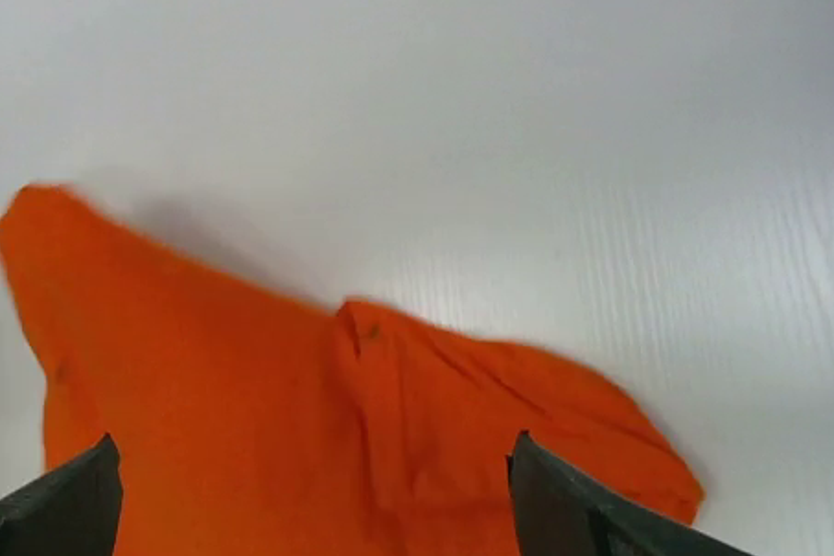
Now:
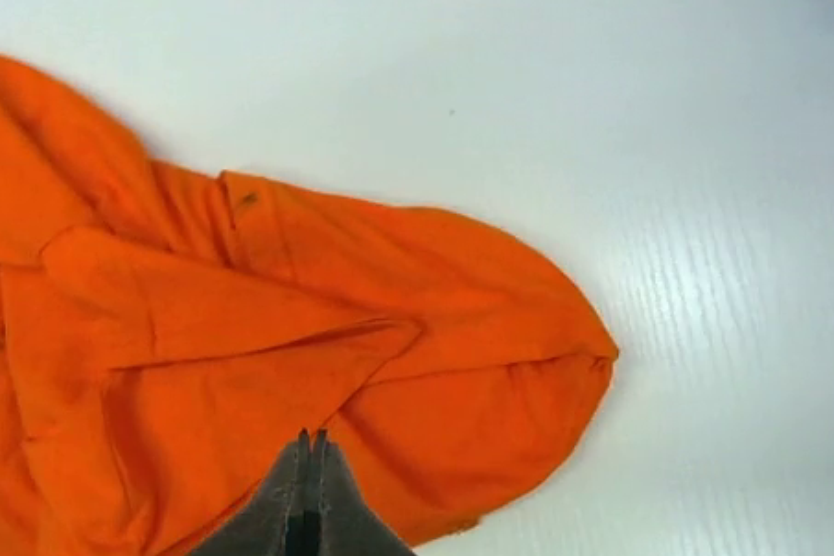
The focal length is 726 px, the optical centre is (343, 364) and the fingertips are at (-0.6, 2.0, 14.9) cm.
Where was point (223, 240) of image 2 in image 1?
[344, 372]
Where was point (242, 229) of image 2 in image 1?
[364, 361]
